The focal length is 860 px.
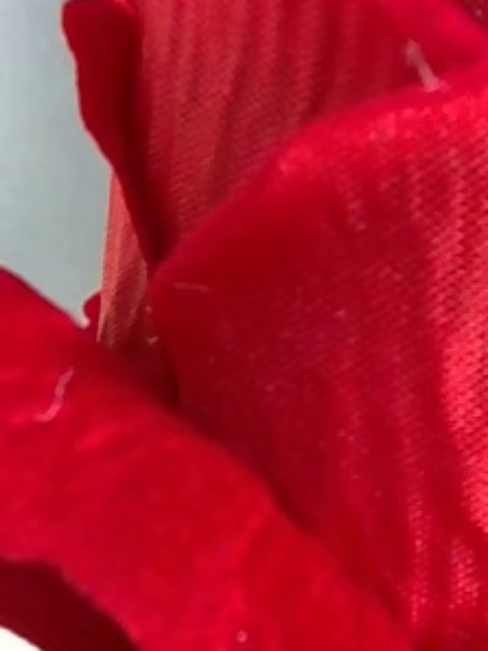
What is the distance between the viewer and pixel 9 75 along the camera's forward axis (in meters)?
1.88

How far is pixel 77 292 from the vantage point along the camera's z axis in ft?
6.69

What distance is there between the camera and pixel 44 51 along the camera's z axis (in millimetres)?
1986

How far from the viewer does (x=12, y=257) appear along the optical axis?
1.84m

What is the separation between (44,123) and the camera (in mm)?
1968

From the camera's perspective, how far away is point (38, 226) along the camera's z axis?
1926 mm

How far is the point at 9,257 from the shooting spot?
72.32 inches
